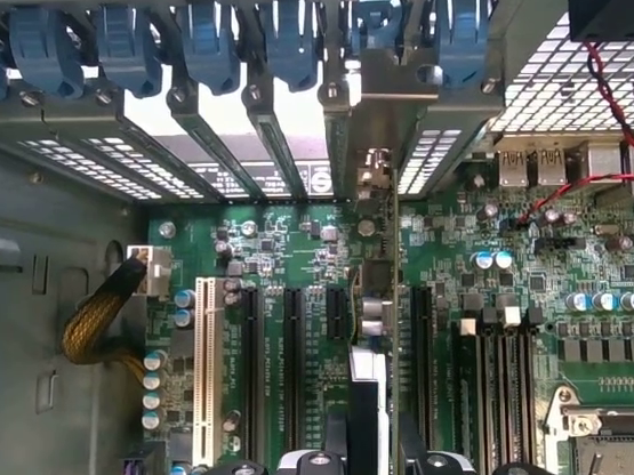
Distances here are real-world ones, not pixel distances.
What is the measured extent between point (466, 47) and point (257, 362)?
167 millimetres

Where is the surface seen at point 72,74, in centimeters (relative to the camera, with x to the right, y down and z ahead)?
(-6.2, -4.1, 11.7)

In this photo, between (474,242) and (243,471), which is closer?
(243,471)

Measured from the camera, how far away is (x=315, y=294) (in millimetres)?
222

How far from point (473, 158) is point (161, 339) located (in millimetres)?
173

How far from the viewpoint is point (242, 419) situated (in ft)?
0.70

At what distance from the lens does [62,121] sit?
0.12 metres

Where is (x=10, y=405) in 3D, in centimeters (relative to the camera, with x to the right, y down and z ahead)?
(-10.0, 5.5, 14.7)

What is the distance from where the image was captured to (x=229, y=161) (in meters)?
0.17

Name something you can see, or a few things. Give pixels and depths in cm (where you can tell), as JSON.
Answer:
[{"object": "gpu", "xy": [375, 311]}, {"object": "blue latches", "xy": [294, 38], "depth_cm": 10.6}]

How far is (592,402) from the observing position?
0.20 meters

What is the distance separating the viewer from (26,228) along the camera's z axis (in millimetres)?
158

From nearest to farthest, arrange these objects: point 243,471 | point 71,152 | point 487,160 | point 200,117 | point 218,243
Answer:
point 243,471, point 200,117, point 71,152, point 487,160, point 218,243

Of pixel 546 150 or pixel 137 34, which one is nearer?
pixel 137 34

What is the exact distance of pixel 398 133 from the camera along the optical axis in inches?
5.35

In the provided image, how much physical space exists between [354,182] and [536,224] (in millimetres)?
98

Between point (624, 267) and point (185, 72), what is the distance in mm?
215

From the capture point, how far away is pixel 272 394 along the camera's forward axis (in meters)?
0.22
